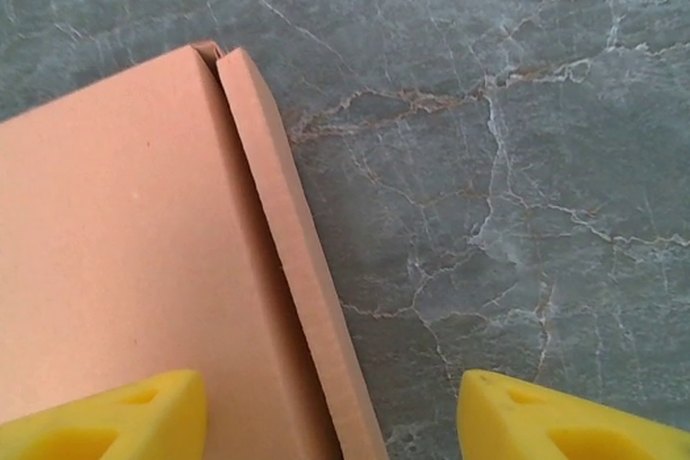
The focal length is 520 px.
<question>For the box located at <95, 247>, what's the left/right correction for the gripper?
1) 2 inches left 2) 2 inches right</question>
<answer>1</answer>
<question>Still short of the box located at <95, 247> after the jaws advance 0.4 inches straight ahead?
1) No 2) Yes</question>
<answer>2</answer>
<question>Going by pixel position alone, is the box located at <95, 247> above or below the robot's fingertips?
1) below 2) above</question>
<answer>2</answer>
